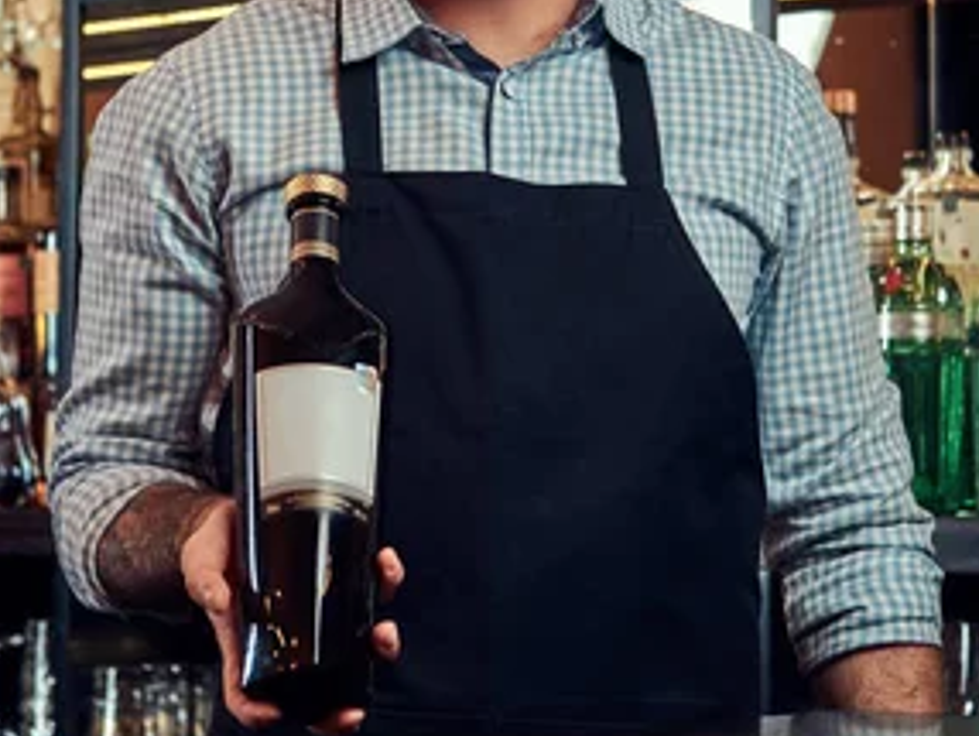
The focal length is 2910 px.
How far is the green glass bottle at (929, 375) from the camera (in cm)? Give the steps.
Edges: (907, 199), (949, 515)
Real size ≈ 29.4 cm
Size in the image = sqrt((949 - 907)^2 + (515 - 199)^2) = 319 px
Depth = focal length * real size / size in the image = 2910 * 29.4 / 319 = 268.2 cm
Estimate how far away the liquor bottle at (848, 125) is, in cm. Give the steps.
Edges: (840, 87), (882, 220)
Real size ≈ 13.9 cm
Size in the image = sqrt((882 - 840)^2 + (220 - 87)^2) = 139 px
Depth = focal length * real size / size in the image = 2910 * 13.9 / 139 = 291.0 cm
